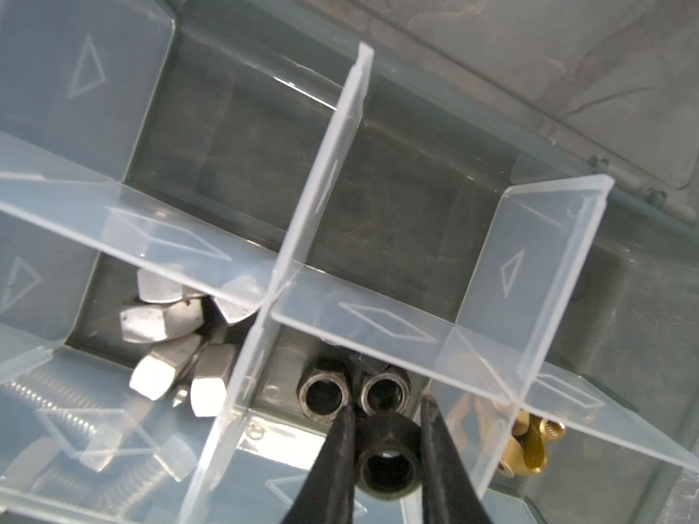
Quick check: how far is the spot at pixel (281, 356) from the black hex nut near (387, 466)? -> around 6.5 centimetres
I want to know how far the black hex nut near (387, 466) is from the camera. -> around 8.9 centimetres
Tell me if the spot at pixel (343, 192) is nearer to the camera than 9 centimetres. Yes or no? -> no
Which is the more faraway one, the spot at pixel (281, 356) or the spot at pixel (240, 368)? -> the spot at pixel (281, 356)
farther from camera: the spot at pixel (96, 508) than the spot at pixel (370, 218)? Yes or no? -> no
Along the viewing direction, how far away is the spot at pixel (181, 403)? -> around 12.7 centimetres
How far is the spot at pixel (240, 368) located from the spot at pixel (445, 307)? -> around 9.0 centimetres
